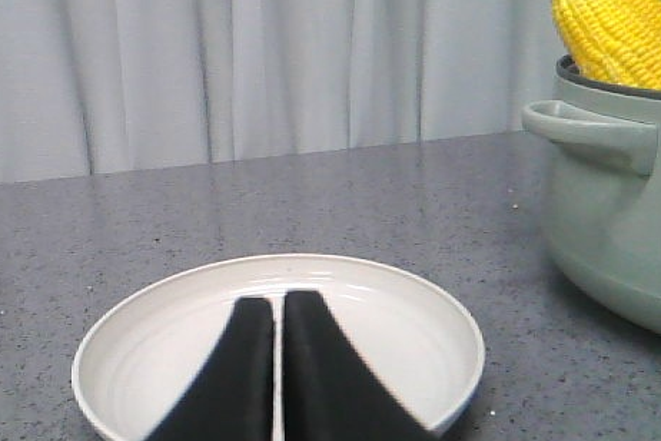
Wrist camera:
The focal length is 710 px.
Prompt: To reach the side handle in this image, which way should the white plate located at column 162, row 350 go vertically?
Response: up

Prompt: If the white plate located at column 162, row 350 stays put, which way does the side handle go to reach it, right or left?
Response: left

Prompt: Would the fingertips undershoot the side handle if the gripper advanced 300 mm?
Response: No

